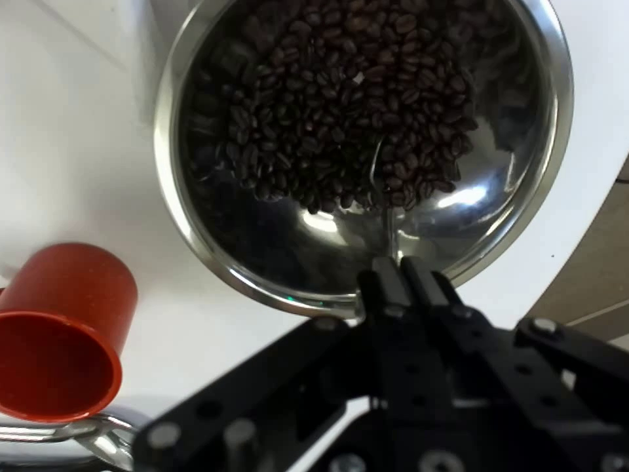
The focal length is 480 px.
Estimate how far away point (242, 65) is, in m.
0.249
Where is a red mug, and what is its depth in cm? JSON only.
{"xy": [37, 351], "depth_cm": 31.7}
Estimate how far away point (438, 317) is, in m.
0.131
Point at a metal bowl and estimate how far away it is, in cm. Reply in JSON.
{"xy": [287, 254], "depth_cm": 26.8}
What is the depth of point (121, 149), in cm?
29.8
